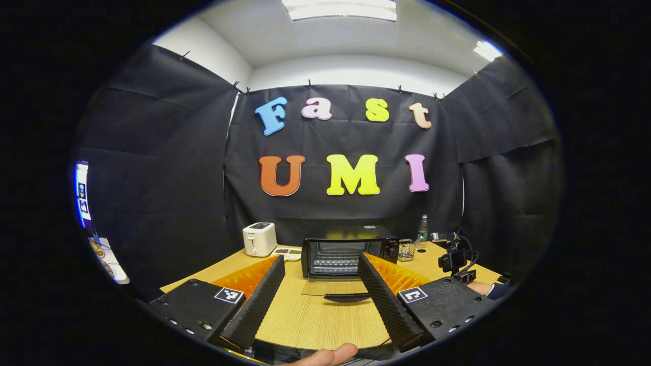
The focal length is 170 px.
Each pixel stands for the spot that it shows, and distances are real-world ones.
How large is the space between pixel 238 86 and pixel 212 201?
3.695 feet

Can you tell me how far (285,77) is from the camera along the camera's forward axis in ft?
3.957

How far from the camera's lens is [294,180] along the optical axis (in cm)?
98.9

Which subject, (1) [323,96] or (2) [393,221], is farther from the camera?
(1) [323,96]

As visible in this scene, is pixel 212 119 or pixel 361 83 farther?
pixel 361 83

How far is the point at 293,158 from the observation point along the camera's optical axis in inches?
39.63

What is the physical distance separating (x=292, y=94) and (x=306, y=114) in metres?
0.264

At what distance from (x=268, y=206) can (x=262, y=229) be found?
0.328 meters

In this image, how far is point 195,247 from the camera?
2.143 ft

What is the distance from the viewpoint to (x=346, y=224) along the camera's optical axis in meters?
0.931

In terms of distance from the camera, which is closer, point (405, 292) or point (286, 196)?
point (405, 292)

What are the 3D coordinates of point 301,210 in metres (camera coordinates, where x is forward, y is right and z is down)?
(0.962, -0.131, 0.163)

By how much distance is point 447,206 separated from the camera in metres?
0.848

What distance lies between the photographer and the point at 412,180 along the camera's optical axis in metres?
0.926

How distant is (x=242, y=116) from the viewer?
102.8cm

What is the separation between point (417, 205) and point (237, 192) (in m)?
1.170

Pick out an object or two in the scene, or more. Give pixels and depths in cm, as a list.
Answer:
- oven [348, 249]: 65.7 cm

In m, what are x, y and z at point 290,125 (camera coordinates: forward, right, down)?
(1.045, -0.234, -0.485)
